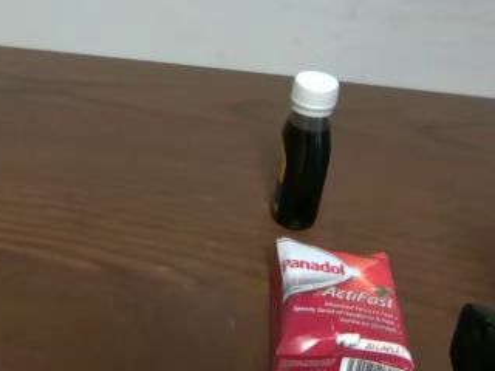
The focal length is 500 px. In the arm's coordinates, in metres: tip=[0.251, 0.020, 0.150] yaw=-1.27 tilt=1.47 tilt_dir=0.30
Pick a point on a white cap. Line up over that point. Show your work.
White cap: pixel (314, 85)
Going straight down, the gripper lands: below the image
Error right in the image ≈ 0.074 m
Error up in the image ≈ 0.231 m
Image right, in the arm's axes = (cos(yaw), sin(yaw)) = (cos(-1.27), sin(-1.27)) = (0.296, -0.955)
Image up, in the arm's axes = (-sin(yaw), cos(yaw)) = (0.955, 0.296)
Move = error right × image right + error up × image up = 0.074 × (0.296, -0.955) + 0.231 × (0.955, 0.296) = (0.243, -0.002) m
Target = tip + move = (0.251, 0.020) + (0.243, -0.002) = (0.494, 0.018) m
Distance to move = √(0.243² + (-0.002)²) = 0.243 m
Lined up before moving (within 0.02 m)? 0.243 ≥ 0.02, so no
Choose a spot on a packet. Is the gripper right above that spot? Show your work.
Packet: pixel (342, 357)
Going straight down, the gripper lands: below the image
Error right in the image ≈ 0.080 m
Error up in the image ≈ 0.096 m
Image right, in the arm's axes = (cos(yaw), sin(yaw)) = (cos(-1.27), sin(-1.27)) = (0.296, -0.955)
Image up, in the arm's axes = (-sin(yaw), cos(yaw)) = (0.955, 0.296)
Move = error right × image right + error up × image up = 0.080 × (0.296, -0.955) + 0.096 × (0.955, 0.296) = (0.115, -0.048) m
Target = tip + move = (0.251, 0.020) + (0.115, -0.048) = (0.366, -0.028) m
Distance to move = √(0.115² + (-0.048)²) = 0.125 m
Lined up (within 0.02 m)? 0.125 ≥ 0.02, so no
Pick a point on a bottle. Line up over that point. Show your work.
Bottle: pixel (303, 161)
Going straight down, the gripper lands: below the image
Error right in the image ≈ 0.074 m
Error up in the image ≈ 0.223 m
Image right, in the arm's axes = (cos(yaw), sin(yaw)) = (cos(-1.27), sin(-1.27)) = (0.296, -0.955)
Image up, in the arm's axes = (-sin(yaw), cos(yaw)) = (0.955, 0.296)
Move = error right × image right + error up × image up = 0.074 × (0.296, -0.955) + 0.223 × (0.955, 0.296) = (0.235, -0.005) m
Target = tip + move = (0.251, 0.020) + (0.235, -0.005) = (0.486, 0.015) m
Distance to move = √(0.235² + (-0.005)²) = 0.235 m
Lined up before moving (within 0.02 m)? 0.235 ≥ 0.02, so no
